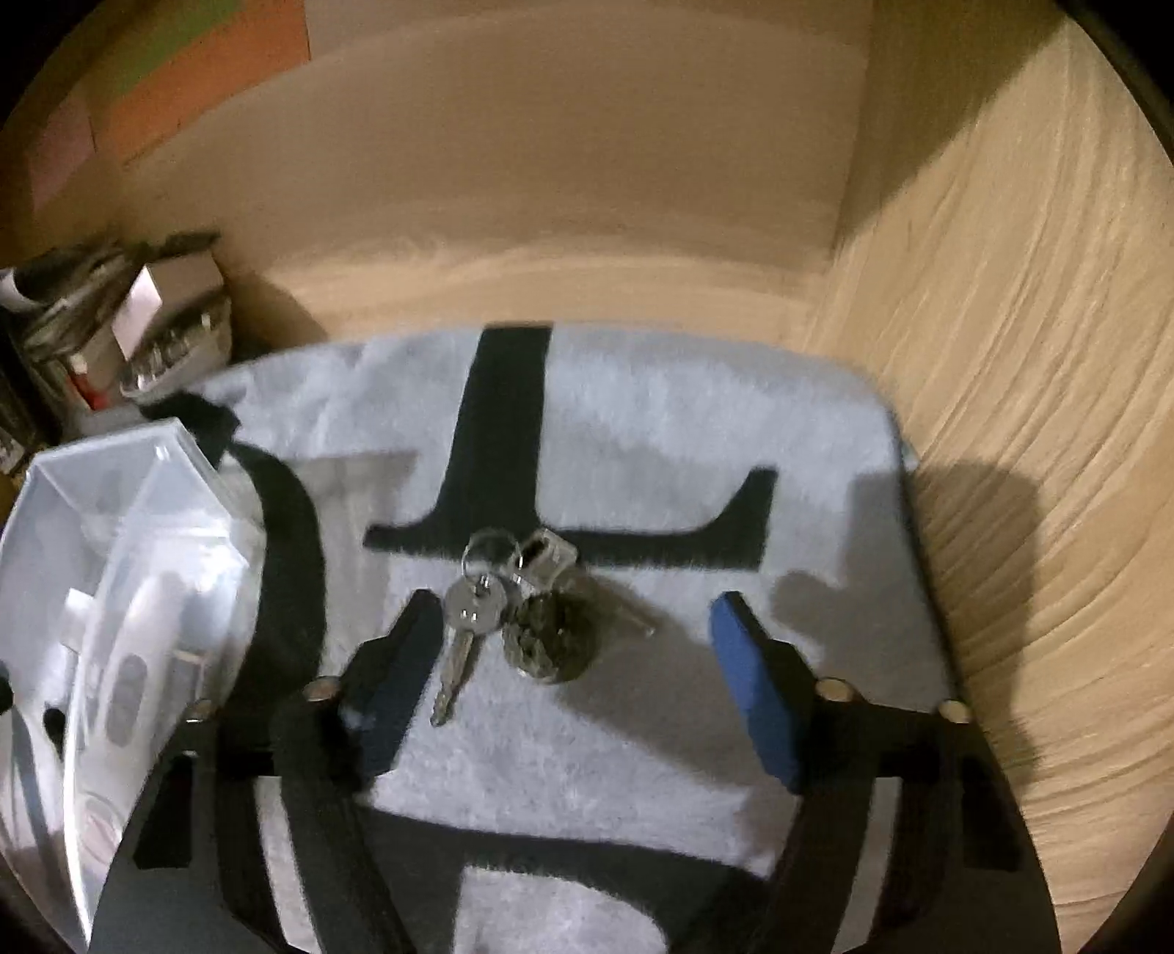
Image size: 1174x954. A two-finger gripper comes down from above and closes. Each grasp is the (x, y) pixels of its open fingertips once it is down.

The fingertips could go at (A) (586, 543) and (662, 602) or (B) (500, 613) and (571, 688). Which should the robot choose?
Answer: B

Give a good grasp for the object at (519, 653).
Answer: [[516, 596], [589, 680]]

